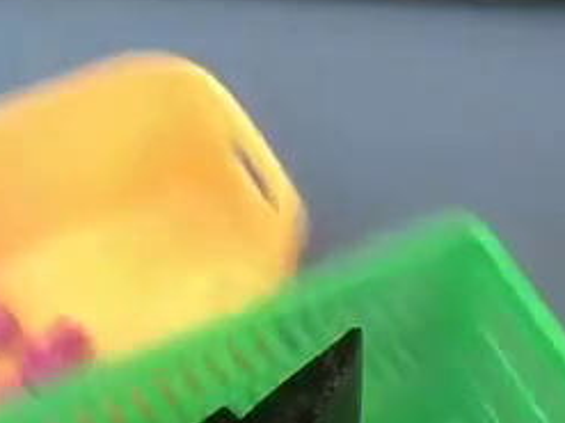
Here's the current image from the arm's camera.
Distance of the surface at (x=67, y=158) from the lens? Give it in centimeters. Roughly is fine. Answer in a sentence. Looking through the camera, the surface at (x=67, y=158) is about 27 cm away.
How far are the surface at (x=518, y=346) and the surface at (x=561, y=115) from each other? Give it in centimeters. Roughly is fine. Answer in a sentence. The surface at (x=561, y=115) lies at a distance from the surface at (x=518, y=346) of about 14 cm.
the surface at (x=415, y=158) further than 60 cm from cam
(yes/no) no
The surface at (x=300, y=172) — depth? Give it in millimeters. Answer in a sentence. The surface at (x=300, y=172) sits 292 mm from the camera.
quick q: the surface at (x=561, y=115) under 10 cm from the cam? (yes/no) no
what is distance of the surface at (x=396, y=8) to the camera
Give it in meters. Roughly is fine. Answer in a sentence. The surface at (x=396, y=8) sits 0.35 m from the camera.
